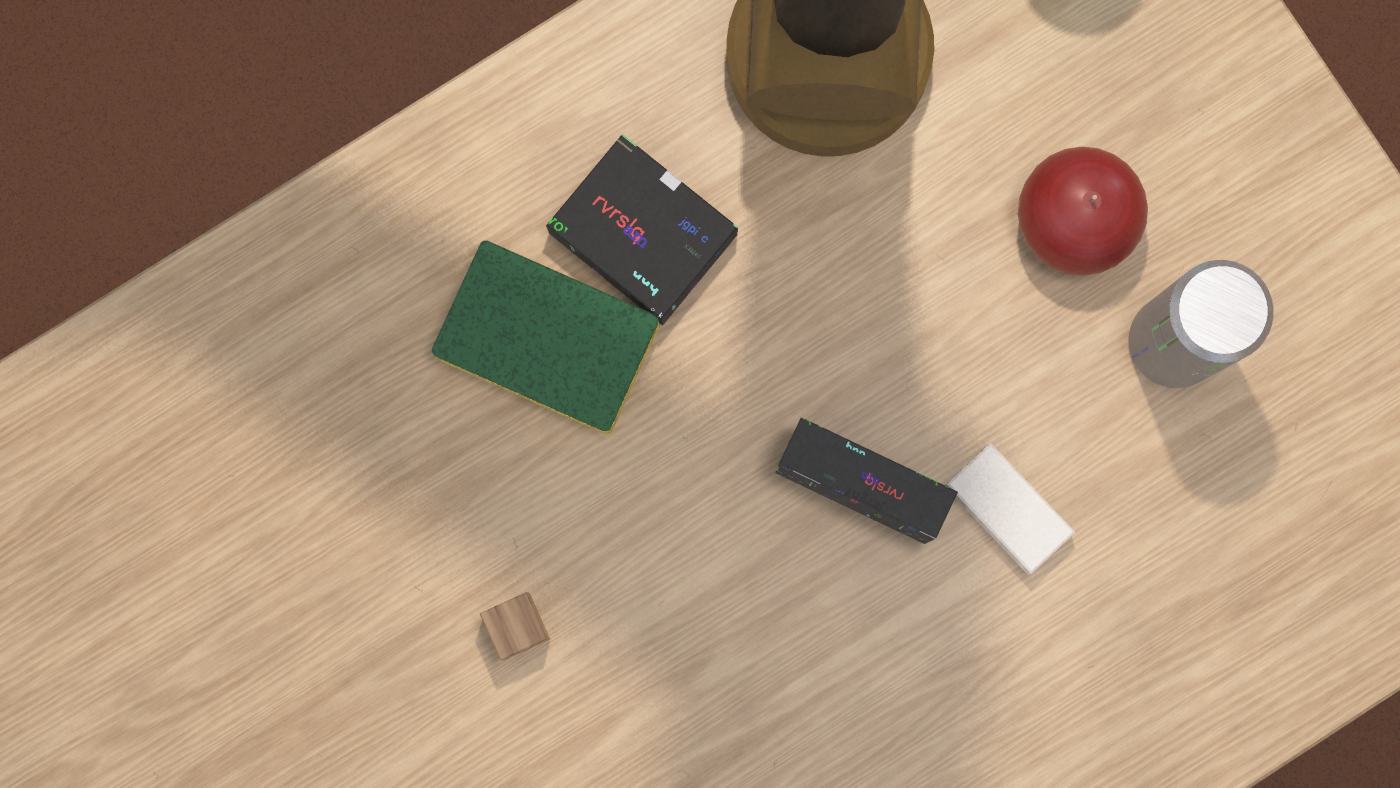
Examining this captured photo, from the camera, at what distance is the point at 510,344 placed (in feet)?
4.515

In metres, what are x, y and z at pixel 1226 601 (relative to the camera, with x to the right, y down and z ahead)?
(0.293, 0.116, 1.387)

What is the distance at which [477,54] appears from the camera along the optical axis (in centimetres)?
234.9

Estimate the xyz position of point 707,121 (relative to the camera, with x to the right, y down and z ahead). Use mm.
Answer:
(4, -155, 1416)

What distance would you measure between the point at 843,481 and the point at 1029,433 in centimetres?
13.5

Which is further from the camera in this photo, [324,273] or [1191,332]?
[324,273]

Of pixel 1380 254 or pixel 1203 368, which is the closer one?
pixel 1203 368

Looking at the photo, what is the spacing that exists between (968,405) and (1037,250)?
0.318 feet

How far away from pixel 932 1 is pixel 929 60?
0.054 metres

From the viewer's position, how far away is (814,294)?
1.405m

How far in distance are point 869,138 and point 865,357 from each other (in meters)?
0.123

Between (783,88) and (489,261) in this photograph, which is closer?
(783,88)

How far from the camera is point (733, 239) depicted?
55.36 inches

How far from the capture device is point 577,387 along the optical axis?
1374 mm

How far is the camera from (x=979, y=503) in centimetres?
137.5

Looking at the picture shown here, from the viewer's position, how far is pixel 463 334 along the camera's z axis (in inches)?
54.20

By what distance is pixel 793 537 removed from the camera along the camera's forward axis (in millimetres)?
1392
